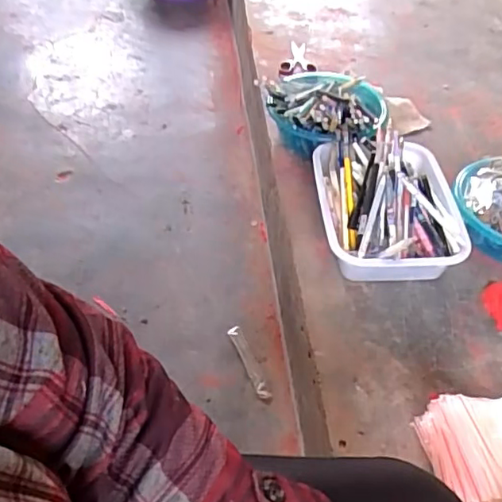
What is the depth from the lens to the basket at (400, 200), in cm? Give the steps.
Edges: (387, 126), (428, 280)
True size across the line of sight ≈ 25.3 cm
Size in pixels = √((428 - 387)² + (280 - 126)²) = 159 px
Focal length ≈ 580 px
Depth = focal length × true size / size in pixels = 580 × 25.3 / 159 = 92.3 cm
